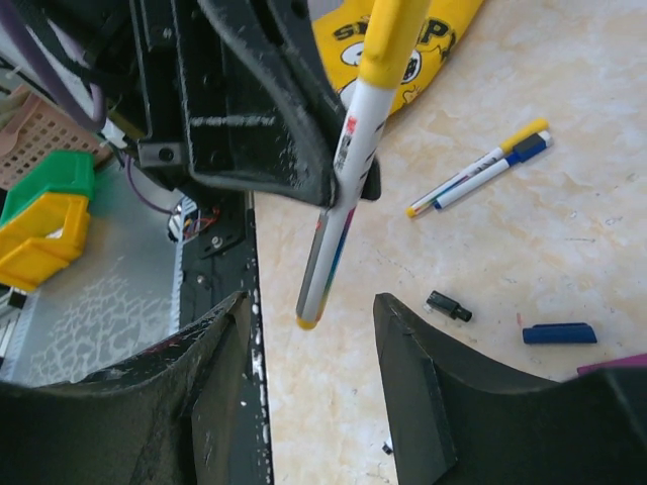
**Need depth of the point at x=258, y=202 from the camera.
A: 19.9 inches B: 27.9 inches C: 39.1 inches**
A

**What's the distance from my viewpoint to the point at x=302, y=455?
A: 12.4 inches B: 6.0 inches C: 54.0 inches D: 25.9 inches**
A

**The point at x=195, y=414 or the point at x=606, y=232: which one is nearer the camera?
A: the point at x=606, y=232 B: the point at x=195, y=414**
B

